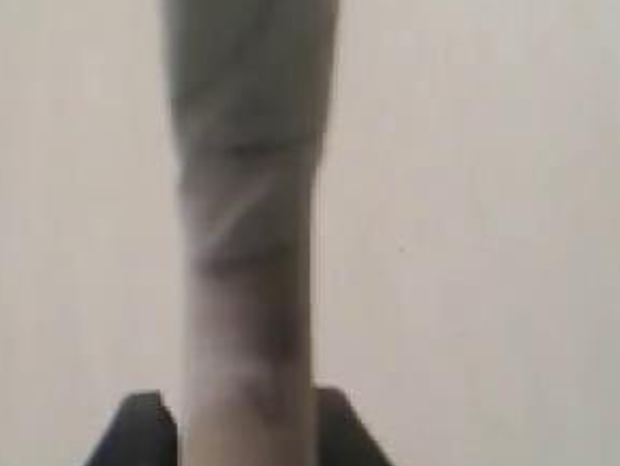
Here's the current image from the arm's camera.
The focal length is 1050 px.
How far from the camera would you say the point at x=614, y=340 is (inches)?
10.6
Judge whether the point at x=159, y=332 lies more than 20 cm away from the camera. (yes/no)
Yes
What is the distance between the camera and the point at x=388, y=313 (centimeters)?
31.6
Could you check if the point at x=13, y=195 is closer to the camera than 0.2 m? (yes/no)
No
